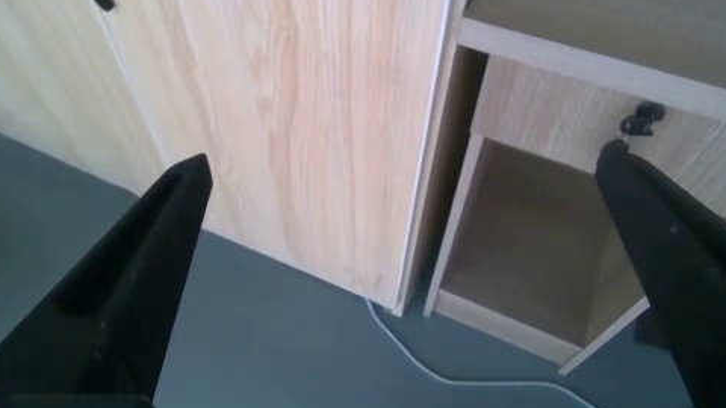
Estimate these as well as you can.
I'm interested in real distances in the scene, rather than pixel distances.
**How far would I have to move to get from pixel (174,79) to pixel (148,148) in a straight line? Tell me briefly.**
About 0.23 m, straight-line.

**Depth estimate for pixel (353,230), please. Tell me briefly.**
About 0.70 m from the camera.

**What's the 3D distance pixel (277,238) to pixel (277,334)? Tell me briefly.**
Somewhere around 0.20 m.

**Need to know the nearer one: pixel (174,79) or pixel (601,138). Tell me briefly.**
Pixel (601,138) is nearer the lens.

**Work out how far pixel (277,334) is from the camera's viewpoint. Tell me briefly.**
0.90 m, roughly.

**Please tell me the depth of pixel (277,238) as seen from the camera. Tell me briefly.**
Close to 0.83 m.

